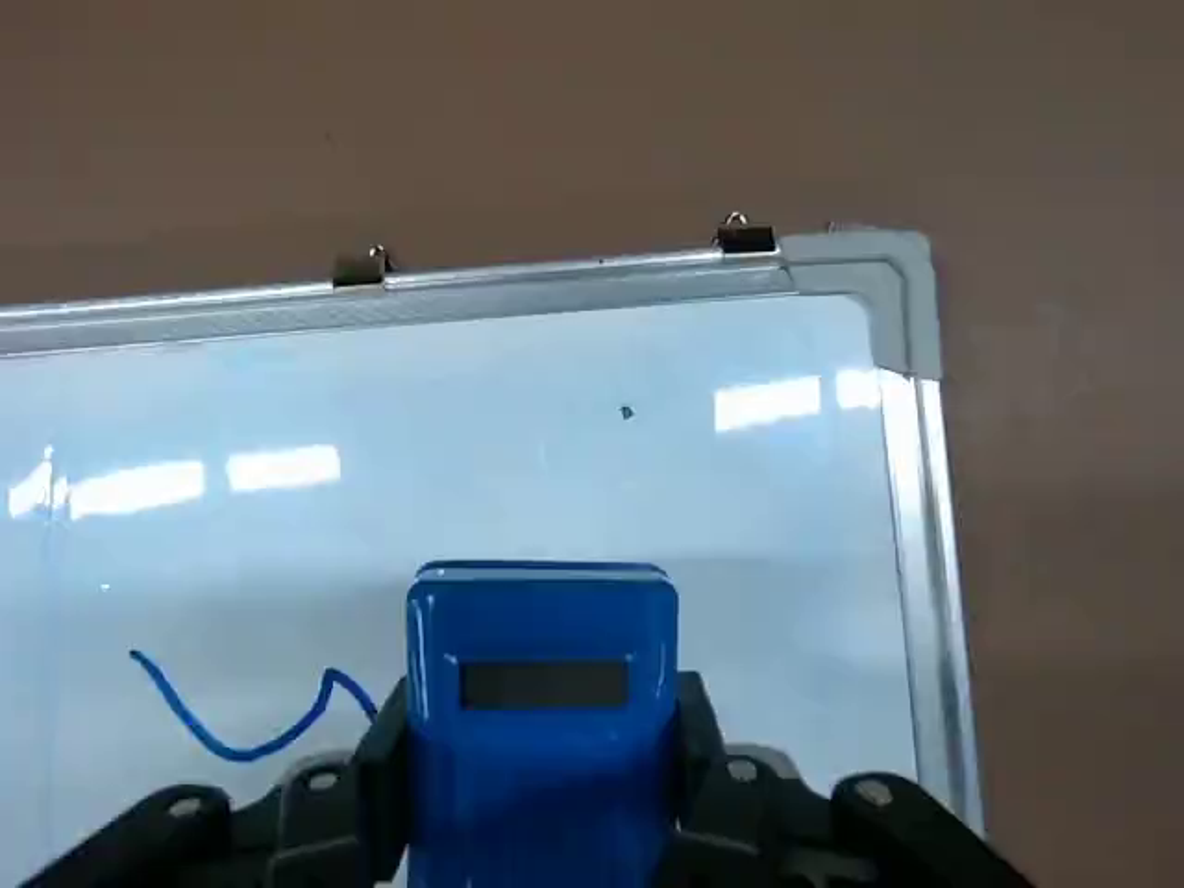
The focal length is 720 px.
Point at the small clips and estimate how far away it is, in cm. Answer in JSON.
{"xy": [740, 234], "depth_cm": 21.6}
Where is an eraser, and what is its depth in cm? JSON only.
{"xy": [541, 711], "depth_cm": 12.9}
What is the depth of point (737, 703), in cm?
21.2
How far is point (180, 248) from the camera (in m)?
0.239
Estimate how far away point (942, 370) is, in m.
0.226
